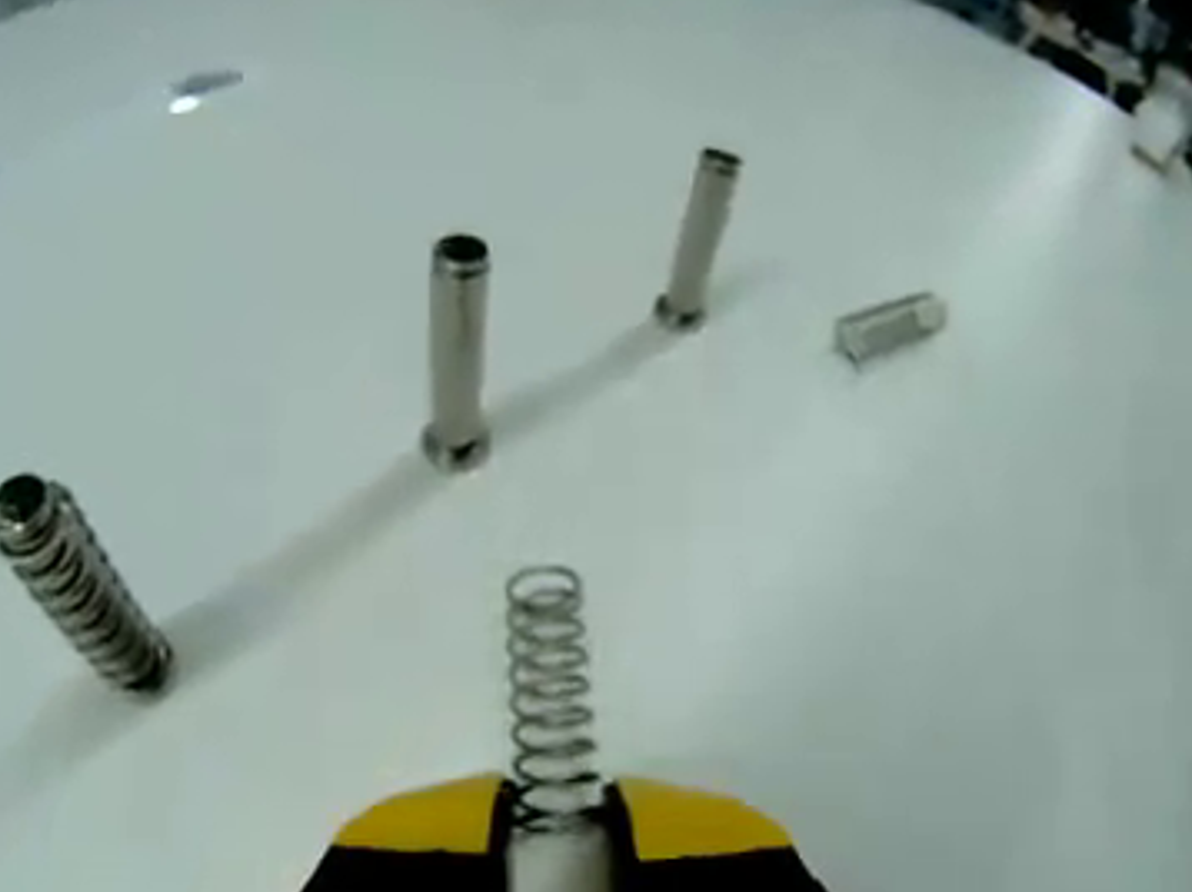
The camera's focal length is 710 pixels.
Measured across, the spring near <551, 683> comes to 1.6 cm.
The depth of the spring near <551, 683> is 13.7 cm.
